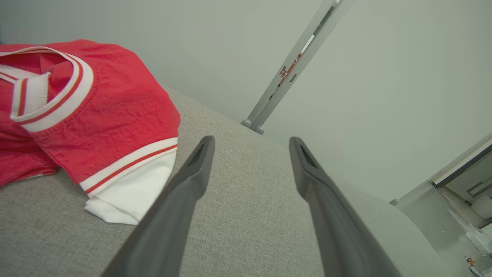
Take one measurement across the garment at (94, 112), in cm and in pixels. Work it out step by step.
True span ~ 13.1 cm
Opposite edges: (46, 153), (147, 69)
Span in pixels = sqrt((147 - 46)**2 + (153 - 69)**2) = 131 px
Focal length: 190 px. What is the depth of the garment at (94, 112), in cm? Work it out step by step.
Distance from the camera = focal length * true span / span in pixels = 190 * 13.1 / 131 = 19.0 cm
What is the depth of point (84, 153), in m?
0.176
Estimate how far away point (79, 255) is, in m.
0.146
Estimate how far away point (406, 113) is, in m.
0.764
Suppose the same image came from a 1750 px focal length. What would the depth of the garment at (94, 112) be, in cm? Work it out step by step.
Distance from the camera = focal length * true span / span in pixels = 1750 * 13.1 / 131 = 175.0 cm
